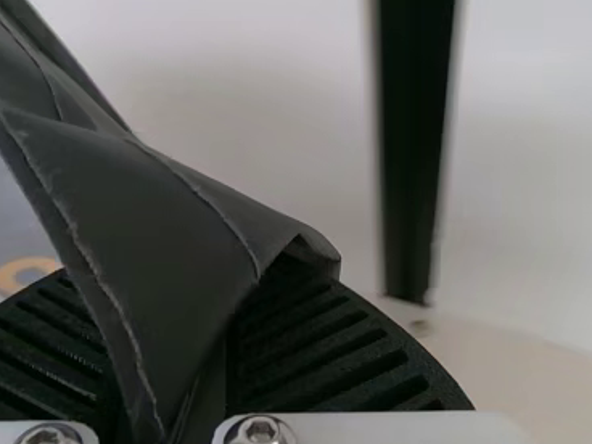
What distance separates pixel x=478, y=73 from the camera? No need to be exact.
312mm.
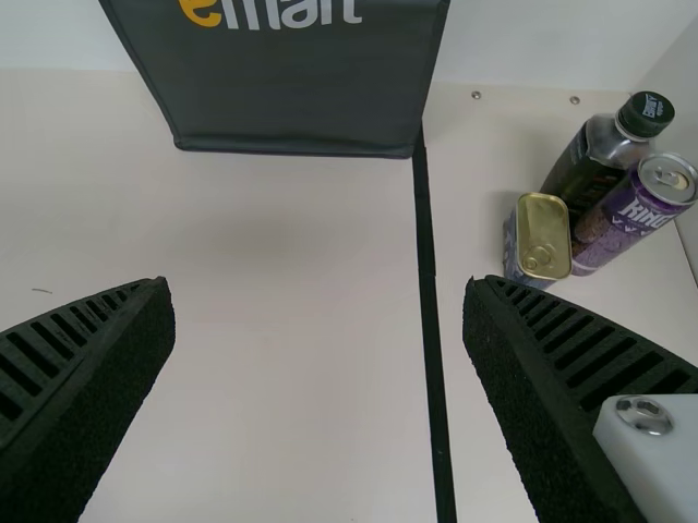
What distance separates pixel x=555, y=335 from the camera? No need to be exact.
87mm.
